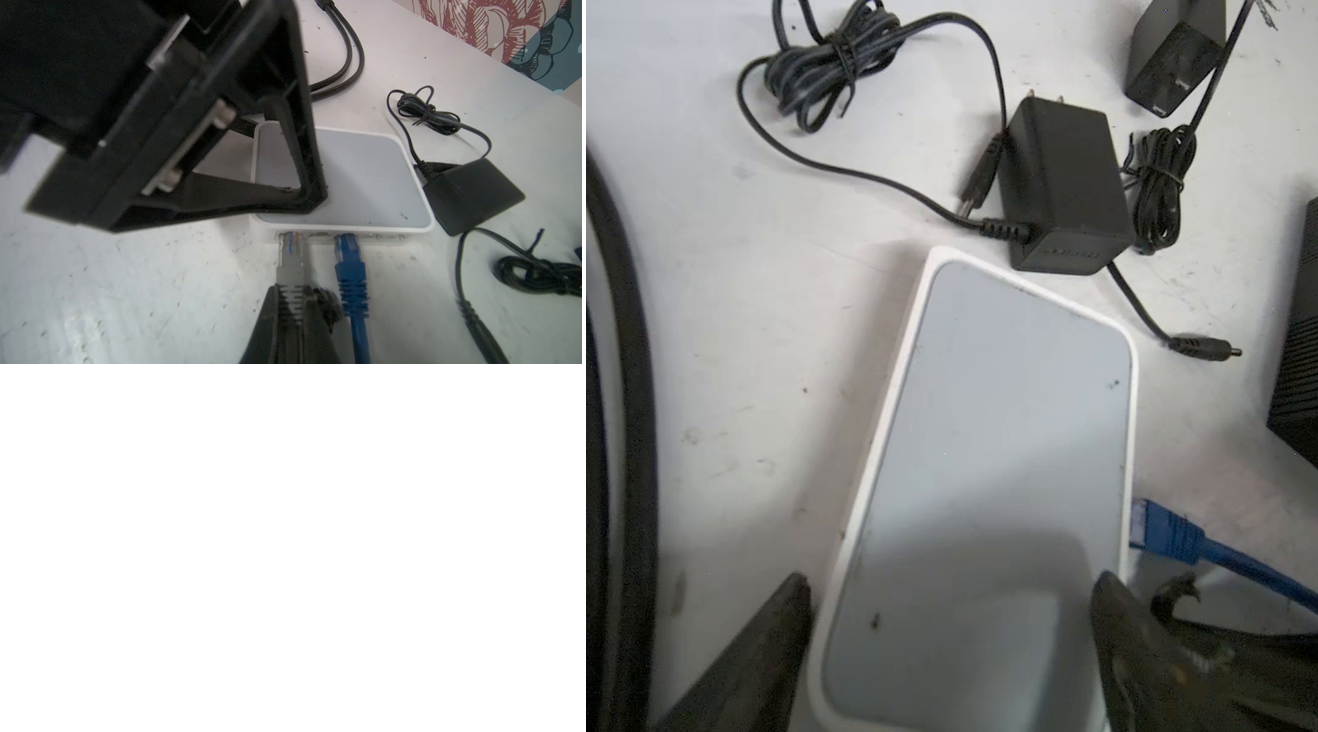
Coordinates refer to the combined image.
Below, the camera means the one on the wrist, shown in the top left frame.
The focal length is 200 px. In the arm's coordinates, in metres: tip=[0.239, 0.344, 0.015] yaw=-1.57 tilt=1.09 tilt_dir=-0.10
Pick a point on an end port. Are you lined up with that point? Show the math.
End port: pixel (290, 234)
Going straight down, the gripper lands at: (287, 295)
Offset right in the picture ≈ -0.001 m
Offset up in the picture ≈ 0.024 m
Picture right, in the arm's axes = (cos(yaw), sin(yaw)) = (cos(-1.57), sin(-1.57)) = (0.001, -1.000)
Picture up, in the arm's axes = (-sin(yaw), cos(yaw)) = (1.000, 0.001)
Move = offset right × picture right + offset up × picture up = -0.001 × (0.001, -1.000) + 0.024 × (1.000, 0.001) = (0.024, 0.001) m
Target = tip + move = (0.239, 0.344) + (0.024, 0.001) = (0.263, 0.345) m
Distance to move = √(0.024² + 0.001²) = 0.024 m
Lined up (within 0.02 m)? 0.024 ≥ 0.02, so no
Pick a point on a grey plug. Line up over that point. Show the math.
Grey plug: pixel (291, 252)
Going straight down, the gripper lands at: (287, 295)
Offset right in the picture ≈ 0.000 m
Offset up in the picture ≈ 0.016 m
Picture right, in the arm's axes = (cos(yaw), sin(yaw)) = (cos(-1.57), sin(-1.57)) = (0.001, -1.000)
Picture up, in the arm's axes = (-sin(yaw), cos(yaw)) = (1.000, 0.001)
Move = offset right × picture right + offset up × picture up = 0.000 × (0.001, -1.000) + 0.016 × (1.000, 0.001) = (0.016, 0.000) m
Target = tip + move = (0.239, 0.344) + (0.016, 0.000) = (0.255, 0.344) m
Distance to move = √(0.016² + 0.000²) = 0.016 m
Lined up to begin with (within 0.02 m)? 0.016 < 0.02, so yes
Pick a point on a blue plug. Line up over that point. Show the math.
Blue plug: pixel (347, 252)
Going straight down, the gripper lands at: (287, 295)
Offset right in the picture ≈ 0.029 m
Offset up in the picture ≈ 0.017 m
Picture right, in the arm's axes = (cos(yaw), sin(yaw)) = (cos(-1.57), sin(-1.57)) = (0.001, -1.000)
Picture up, in the arm's axes = (-sin(yaw), cos(yaw)) = (1.000, 0.001)
Move = offset right × picture right + offset up × picture up = 0.029 × (0.001, -1.000) + 0.017 × (1.000, 0.001) = (0.017, -0.029) m
Target = tip + move = (0.239, 0.344) + (0.017, -0.029) = (0.256, 0.315) m
Distance to move = √(0.017² + (-0.029)²) = 0.034 m
Lined up to begin with (within 0.02 m)? 0.034 ≥ 0.02, so no
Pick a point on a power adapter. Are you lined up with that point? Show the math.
Power adapter: pixel (472, 195)
Going straight down, the gripper lands at: (287, 295)
Offset right in the picture ≈ 0.112 m
Offset up in the picture ≈ 0.051 m
Picture right, in the arm's axes = (cos(yaw), sin(yaw)) = (cos(-1.57), sin(-1.57)) = (0.001, -1.000)
Picture up, in the arm's axes = (-sin(yaw), cos(yaw)) = (1.000, 0.001)
Move = offset right × picture right + offset up × picture up = 0.112 × (0.001, -1.000) + 0.051 × (1.000, 0.001) = (0.051, -0.112) m
Target = tip + move = (0.239, 0.344) + (0.051, -0.112) = (0.290, 0.232) m
Distance to move = √(0.051² + (-0.112)²) = 0.123 m
Lined up (within 0.02 m)? 0.123 ≥ 0.02, so no
